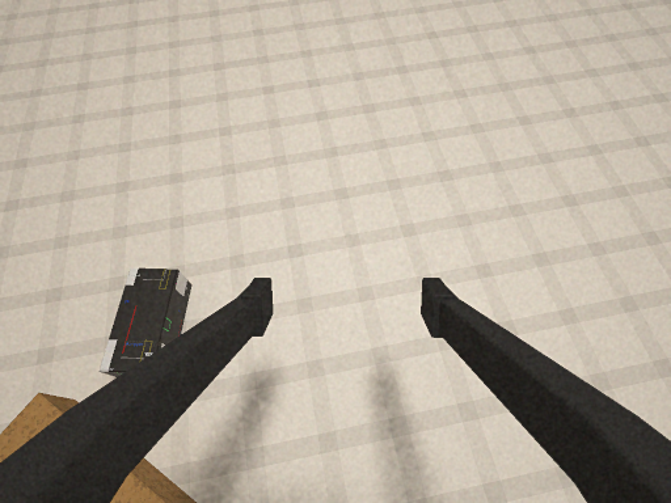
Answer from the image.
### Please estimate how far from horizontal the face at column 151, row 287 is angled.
approximately 0°

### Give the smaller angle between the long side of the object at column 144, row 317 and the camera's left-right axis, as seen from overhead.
approximately 88°

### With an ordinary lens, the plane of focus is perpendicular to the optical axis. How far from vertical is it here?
approximately 63°

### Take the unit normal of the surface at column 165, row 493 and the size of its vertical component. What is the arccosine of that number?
approximately 90°

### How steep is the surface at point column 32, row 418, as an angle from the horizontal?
approximately 0°

